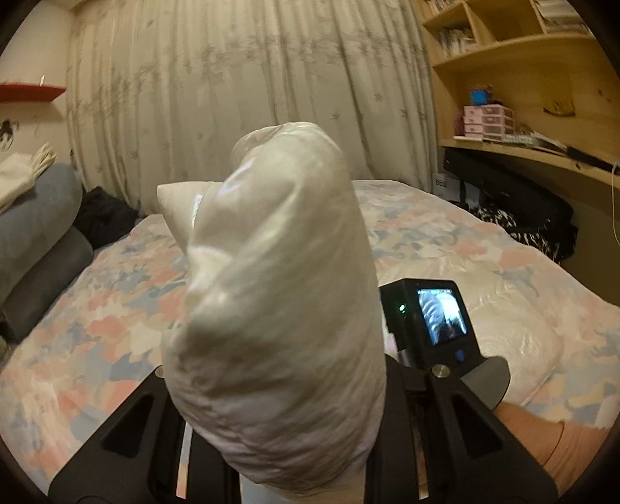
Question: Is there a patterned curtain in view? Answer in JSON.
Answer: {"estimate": true}

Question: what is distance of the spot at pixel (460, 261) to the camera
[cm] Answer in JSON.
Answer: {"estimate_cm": 54.6}

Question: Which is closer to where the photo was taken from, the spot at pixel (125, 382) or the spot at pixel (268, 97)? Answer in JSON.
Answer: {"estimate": "spot at pixel (125, 382)"}

